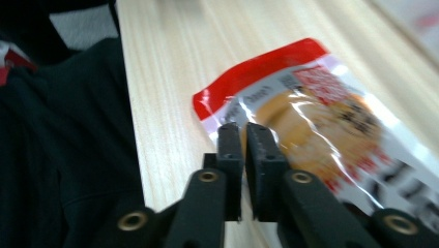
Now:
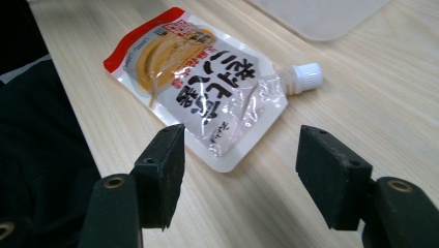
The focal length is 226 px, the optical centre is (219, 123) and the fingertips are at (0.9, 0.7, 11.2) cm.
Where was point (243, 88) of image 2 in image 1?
out of view
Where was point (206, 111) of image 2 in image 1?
out of view
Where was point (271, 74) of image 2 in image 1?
out of view
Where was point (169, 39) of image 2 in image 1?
[305, 105]
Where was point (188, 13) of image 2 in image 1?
[333, 59]
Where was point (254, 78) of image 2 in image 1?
out of view
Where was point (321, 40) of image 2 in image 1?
out of view
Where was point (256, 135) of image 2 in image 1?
out of view
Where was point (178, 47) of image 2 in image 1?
[321, 127]
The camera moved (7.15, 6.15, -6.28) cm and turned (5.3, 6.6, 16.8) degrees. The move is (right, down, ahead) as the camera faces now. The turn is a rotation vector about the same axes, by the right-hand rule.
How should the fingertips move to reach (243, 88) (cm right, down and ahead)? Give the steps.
In image 1: out of view, so can't triangulate
Depth by eye ~ 15.3 cm
Right of the camera = (x - centre x) * depth / focal length = (243 - 219) * 15.3 / 226 = 1.6 cm
Down from the camera = (y - centre y) * depth / focal length = (88 - 123) * 15.3 / 226 = -2.4 cm
Offset = (right, down, depth) - fingertips = (1.6, -2.4, 15.3) - (0.9, 0.7, 11.2) = (0.7, -3.1, 4.1) cm
Between the fingers? no
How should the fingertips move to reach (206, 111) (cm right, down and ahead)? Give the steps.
In image 1: out of view, so can't triangulate
Depth by eye ~ 15.2 cm
Right of the camera = (x - centre x) * depth / focal length = (206 - 219) * 15.2 / 226 = -0.9 cm
Down from the camera = (y - centre y) * depth / focal length = (111 - 123) * 15.2 / 226 = -0.8 cm
Offset = (right, down, depth) - fingertips = (-0.9, -0.8, 15.2) - (0.9, 0.7, 11.2) = (-1.8, -1.5, 4.0) cm
Between the fingers? no
